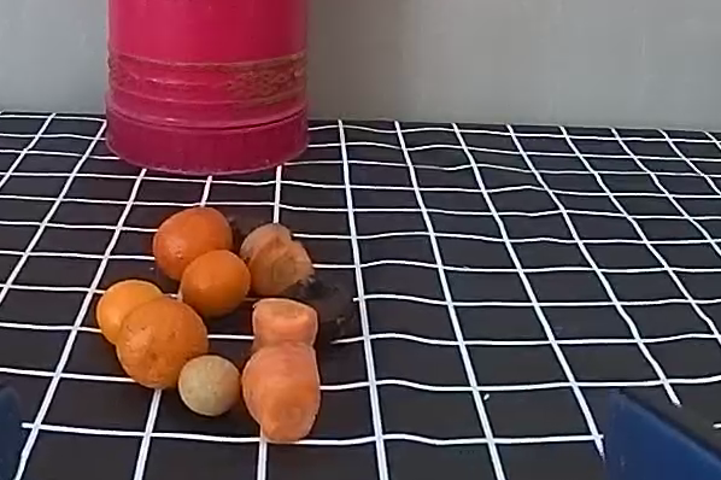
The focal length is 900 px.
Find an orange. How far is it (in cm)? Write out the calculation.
Pixel: (159, 338)
Opposite edges: (128, 374), (190, 307)
Apparent span = √((190 − 128)² + (374 − 307)²) = 91 px
Actual span ≈ 3.7 cm
Distance from the camera = focal length × actual span / apparent span = 900 × 3.7 / 91 = 36.6 cm
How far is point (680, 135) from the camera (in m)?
0.72
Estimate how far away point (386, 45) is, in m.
0.71
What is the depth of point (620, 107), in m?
0.73
